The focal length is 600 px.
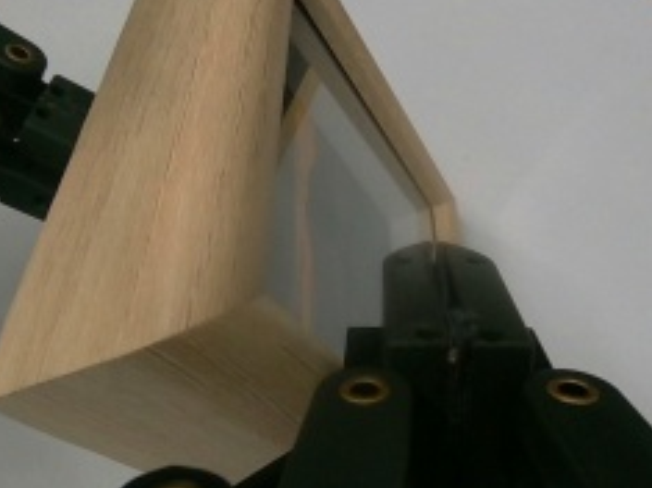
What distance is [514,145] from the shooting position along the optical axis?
246 mm

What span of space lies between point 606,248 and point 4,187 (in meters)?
0.18

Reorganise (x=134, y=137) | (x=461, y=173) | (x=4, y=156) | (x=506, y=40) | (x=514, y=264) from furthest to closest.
(x=506, y=40)
(x=461, y=173)
(x=514, y=264)
(x=4, y=156)
(x=134, y=137)

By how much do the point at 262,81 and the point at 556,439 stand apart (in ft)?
0.19

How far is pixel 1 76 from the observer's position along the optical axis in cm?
12.6

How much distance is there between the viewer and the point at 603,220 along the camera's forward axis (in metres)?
0.21

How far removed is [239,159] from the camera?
7.5 cm

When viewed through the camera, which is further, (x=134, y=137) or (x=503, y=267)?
(x=503, y=267)

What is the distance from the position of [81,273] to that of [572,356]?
154mm

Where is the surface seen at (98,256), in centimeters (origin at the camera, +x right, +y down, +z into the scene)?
(-2.7, 0.2, 7.4)

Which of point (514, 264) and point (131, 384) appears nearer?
point (131, 384)

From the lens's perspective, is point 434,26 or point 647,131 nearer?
point 647,131

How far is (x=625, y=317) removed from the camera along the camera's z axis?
187 millimetres

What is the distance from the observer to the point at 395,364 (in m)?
0.08

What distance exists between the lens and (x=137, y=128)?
85 millimetres

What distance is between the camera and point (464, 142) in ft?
0.82

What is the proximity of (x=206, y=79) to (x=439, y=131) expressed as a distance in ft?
0.61

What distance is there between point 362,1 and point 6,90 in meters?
0.24

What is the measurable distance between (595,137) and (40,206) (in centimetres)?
20.8

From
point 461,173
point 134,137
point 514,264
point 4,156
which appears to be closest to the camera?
point 134,137

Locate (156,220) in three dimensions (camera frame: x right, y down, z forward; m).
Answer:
(-0.019, -0.003, 0.072)

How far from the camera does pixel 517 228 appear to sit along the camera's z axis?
0.22 m

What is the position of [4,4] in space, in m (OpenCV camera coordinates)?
(-0.184, -0.138, 0.366)
